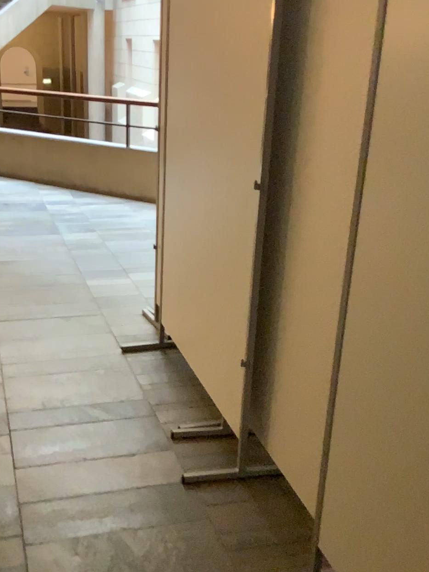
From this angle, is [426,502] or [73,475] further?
[73,475]

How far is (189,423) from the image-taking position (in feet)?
9.62

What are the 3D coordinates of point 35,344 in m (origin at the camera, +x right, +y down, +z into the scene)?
(-0.91, 0.30, 3.63)

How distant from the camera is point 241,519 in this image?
92.9 inches

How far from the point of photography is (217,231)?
8.73 feet

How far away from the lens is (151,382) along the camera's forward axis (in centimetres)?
330

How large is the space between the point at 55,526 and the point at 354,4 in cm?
172

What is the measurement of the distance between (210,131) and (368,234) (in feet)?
3.78

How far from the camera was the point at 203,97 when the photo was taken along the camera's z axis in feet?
9.36

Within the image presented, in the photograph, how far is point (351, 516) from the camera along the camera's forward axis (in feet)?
5.98

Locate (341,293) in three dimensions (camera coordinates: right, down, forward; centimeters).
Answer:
(32, 2, 188)

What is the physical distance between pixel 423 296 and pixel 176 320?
193cm

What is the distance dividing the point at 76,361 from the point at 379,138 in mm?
2194

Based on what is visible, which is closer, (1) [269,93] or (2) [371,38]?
(2) [371,38]

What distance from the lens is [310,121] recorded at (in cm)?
208

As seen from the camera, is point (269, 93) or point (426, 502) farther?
point (269, 93)

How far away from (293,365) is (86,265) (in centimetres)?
294

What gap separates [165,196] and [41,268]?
1801mm

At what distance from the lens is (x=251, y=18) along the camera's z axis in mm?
2256

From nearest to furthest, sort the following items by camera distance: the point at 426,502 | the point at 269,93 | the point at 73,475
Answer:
the point at 426,502 → the point at 269,93 → the point at 73,475

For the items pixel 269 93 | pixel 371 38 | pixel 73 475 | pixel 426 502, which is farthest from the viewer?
pixel 73 475

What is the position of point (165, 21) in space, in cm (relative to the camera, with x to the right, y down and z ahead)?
(-21, -111, 315)

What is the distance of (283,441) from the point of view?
7.76ft
